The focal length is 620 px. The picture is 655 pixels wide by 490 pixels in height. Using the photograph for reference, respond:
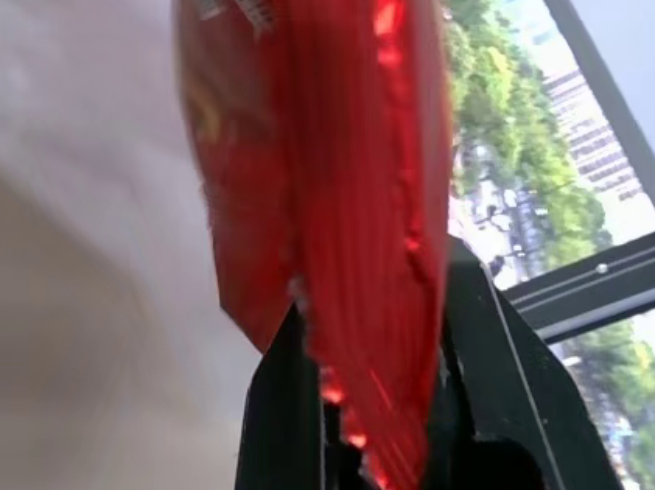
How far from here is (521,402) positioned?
6.4cm

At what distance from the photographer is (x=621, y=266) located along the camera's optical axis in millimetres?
759

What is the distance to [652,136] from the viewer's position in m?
0.75

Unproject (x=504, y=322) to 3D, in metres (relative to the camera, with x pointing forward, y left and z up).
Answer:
(0.071, -0.020, -0.009)

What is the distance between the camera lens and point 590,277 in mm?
778

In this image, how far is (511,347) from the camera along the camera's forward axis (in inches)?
2.69

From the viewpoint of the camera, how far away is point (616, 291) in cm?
76.1

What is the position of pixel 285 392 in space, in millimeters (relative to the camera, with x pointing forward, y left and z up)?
(67, 4, -16)

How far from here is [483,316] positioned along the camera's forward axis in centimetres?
7.1

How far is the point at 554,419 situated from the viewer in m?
0.06

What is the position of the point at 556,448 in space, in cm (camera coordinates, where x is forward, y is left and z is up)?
(6.1, -2.2, -2.0)

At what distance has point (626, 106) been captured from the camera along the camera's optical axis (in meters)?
0.77
